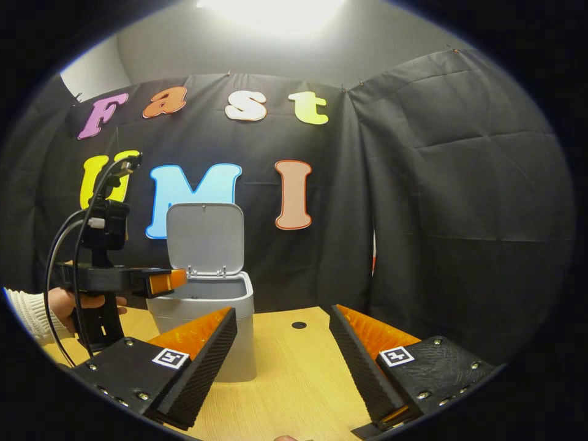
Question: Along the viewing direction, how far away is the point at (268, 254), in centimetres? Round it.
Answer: 71 cm.

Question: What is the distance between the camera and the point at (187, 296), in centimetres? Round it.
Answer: 40 cm.

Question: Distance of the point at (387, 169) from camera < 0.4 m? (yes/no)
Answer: No.

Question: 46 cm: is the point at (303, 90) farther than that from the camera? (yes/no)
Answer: Yes.

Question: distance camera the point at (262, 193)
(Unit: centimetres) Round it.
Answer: 69 cm.

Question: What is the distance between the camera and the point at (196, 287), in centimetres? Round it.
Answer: 41 cm.

